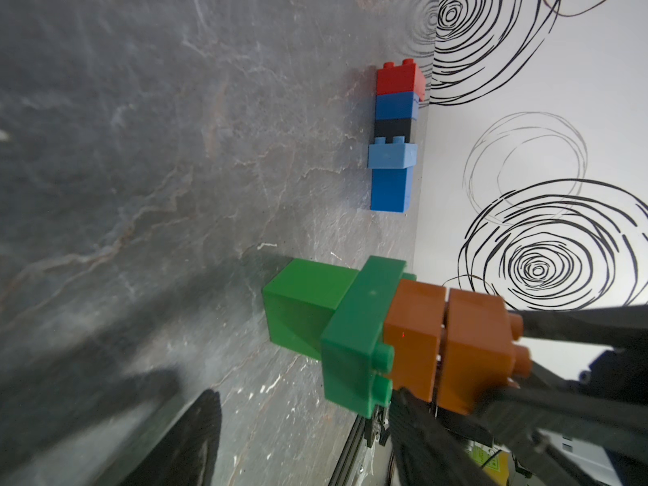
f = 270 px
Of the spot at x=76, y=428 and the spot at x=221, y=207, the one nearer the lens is the spot at x=76, y=428.
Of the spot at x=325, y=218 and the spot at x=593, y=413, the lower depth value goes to the spot at x=593, y=413.
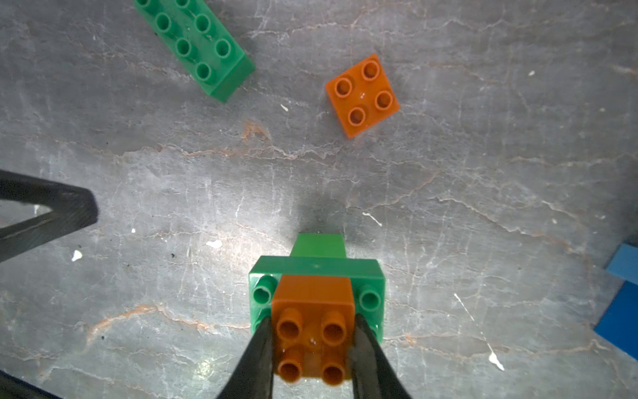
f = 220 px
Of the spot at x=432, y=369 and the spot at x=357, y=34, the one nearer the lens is the spot at x=357, y=34.
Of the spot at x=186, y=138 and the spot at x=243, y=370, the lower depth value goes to the spot at x=243, y=370.
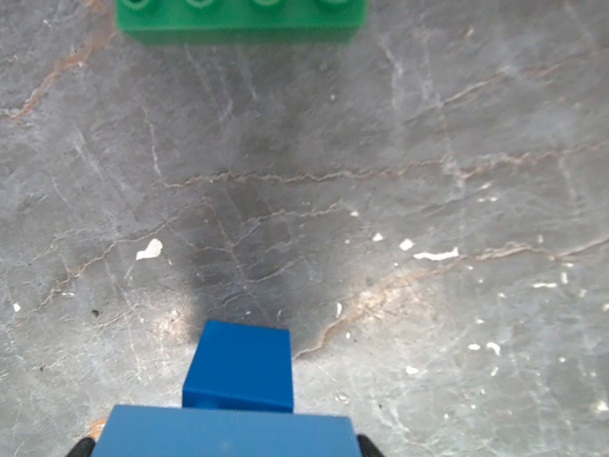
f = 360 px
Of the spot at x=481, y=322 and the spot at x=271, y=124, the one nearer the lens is the spot at x=271, y=124.
